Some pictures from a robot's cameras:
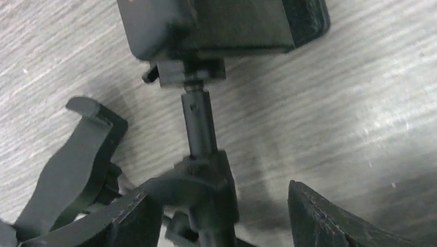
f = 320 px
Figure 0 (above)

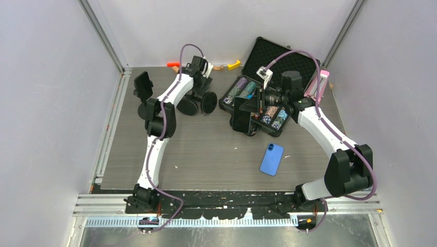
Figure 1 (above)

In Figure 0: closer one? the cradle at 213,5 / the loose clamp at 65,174 the cradle
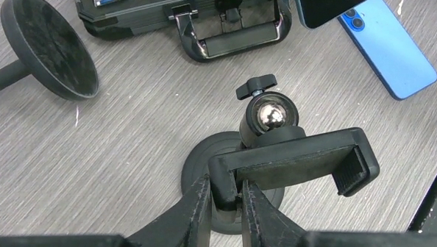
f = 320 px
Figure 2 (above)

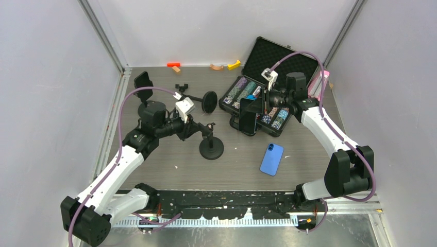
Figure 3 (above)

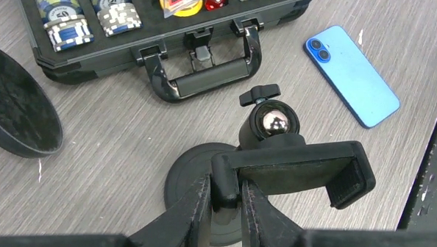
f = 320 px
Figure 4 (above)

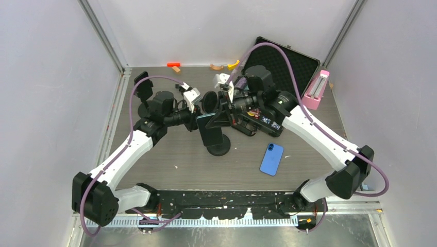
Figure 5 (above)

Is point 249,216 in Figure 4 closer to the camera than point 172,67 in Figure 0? yes
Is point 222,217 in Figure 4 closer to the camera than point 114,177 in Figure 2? yes
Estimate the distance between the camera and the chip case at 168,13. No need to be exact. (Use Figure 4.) approximately 0.37 m
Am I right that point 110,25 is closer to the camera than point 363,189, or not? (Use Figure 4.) no
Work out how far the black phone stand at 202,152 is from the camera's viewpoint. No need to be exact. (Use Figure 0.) approximately 0.13 m
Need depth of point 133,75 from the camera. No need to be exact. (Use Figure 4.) approximately 0.38 m
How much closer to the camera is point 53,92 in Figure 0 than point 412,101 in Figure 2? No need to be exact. 0.21 m
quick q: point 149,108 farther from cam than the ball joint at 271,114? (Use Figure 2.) yes
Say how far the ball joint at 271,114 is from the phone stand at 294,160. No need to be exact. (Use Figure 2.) approximately 0.03 m
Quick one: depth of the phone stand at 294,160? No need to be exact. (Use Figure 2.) approximately 0.13 m
